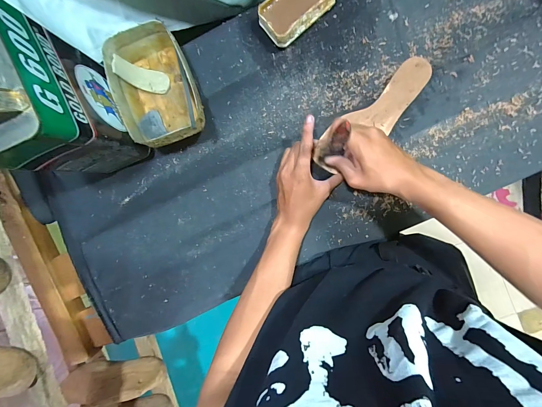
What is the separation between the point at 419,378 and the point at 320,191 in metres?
0.295

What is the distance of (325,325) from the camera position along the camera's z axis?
27.1 centimetres

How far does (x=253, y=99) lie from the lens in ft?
1.651

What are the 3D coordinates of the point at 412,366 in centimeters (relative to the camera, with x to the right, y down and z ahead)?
(10.0, 11.6, 19.2)

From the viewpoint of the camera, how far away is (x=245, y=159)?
50.5 centimetres

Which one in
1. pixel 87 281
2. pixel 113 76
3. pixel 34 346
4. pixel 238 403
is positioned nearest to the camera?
pixel 238 403

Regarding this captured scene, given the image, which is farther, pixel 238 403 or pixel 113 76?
pixel 113 76

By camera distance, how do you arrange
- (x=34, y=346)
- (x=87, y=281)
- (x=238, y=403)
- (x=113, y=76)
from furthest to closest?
(x=87, y=281)
(x=113, y=76)
(x=34, y=346)
(x=238, y=403)

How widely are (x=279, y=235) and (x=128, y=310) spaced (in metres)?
0.338

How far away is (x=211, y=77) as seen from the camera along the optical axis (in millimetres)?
483

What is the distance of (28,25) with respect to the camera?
11.98 inches

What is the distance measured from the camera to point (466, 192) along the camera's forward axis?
336 millimetres

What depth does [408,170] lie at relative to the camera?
362 mm

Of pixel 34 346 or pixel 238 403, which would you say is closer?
pixel 238 403

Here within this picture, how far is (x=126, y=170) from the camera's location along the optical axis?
0.538 meters

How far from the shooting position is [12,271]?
1.142ft

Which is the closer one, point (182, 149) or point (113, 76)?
point (113, 76)

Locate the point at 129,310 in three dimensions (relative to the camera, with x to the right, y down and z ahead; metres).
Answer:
(-0.273, 0.207, 0.520)

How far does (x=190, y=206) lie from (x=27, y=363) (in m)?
0.297

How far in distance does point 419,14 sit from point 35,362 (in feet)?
2.546

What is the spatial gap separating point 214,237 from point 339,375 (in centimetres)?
34.0

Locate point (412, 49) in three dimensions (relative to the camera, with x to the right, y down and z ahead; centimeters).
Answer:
(25.1, -27.3, 48.0)

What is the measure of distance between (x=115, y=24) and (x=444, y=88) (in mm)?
676
